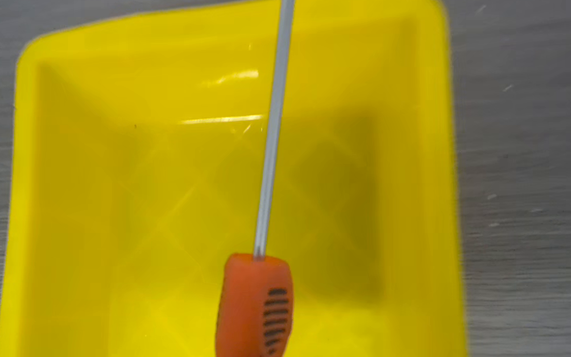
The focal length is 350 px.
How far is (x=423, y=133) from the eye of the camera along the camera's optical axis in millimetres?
128

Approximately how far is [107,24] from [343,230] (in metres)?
0.142

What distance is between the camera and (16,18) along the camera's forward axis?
0.246 m

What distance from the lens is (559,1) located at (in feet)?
0.699

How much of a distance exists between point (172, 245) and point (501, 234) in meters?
0.177

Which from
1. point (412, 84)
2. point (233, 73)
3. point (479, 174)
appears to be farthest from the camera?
point (479, 174)

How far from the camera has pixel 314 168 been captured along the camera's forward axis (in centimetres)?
20.1

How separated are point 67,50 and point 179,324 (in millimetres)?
137

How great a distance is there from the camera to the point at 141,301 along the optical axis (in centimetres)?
19.0

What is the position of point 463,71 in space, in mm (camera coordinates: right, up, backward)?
(96, 52, -209)

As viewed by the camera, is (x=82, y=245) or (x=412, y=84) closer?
(x=412, y=84)

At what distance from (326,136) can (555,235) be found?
12.3 centimetres

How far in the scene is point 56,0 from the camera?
0.806 feet

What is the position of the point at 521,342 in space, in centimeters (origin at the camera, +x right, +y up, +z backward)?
(11.5, -7.6, -17.4)

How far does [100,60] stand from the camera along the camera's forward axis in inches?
5.72

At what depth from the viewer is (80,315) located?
164 millimetres

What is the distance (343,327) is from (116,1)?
0.241m

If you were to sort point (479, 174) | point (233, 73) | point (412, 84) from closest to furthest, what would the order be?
point (412, 84) < point (233, 73) < point (479, 174)

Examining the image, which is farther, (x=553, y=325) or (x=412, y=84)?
(x=553, y=325)

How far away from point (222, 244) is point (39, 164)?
0.096m

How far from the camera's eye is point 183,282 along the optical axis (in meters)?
0.192

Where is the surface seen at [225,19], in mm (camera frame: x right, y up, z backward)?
(-24, 56, -140)
